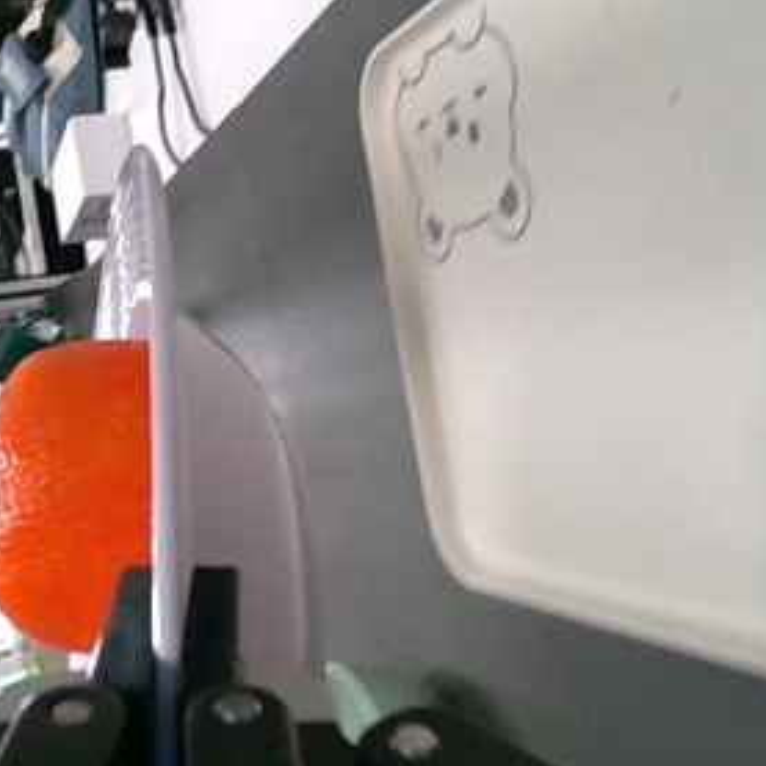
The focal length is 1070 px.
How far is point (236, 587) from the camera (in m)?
0.151
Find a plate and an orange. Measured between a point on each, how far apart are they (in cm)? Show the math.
Plate: pixel (739, 153), depth ≈ 32.9 cm
Orange: pixel (70, 468), depth ≈ 19.7 cm
Offset in the image plane ≈ 20.0 cm
Depth offset = 32.9 - 19.7 = 13.2 cm
Distance = sqrt(offset in the image plane^2 + depth offset^2) = sqrt(20.0^2 + 13.2^2) = 24.0 cm
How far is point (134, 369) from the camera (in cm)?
20.9
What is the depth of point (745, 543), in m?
0.344
